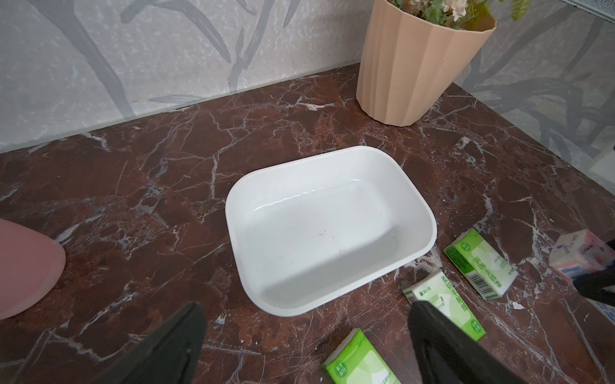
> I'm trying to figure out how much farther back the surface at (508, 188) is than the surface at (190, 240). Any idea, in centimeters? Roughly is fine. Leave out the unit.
13
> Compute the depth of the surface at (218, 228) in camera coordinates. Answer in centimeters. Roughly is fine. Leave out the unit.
30
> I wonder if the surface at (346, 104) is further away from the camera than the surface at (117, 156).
yes
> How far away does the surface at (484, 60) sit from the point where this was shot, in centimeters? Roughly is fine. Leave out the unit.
59
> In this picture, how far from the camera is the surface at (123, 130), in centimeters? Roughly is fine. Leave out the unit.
37
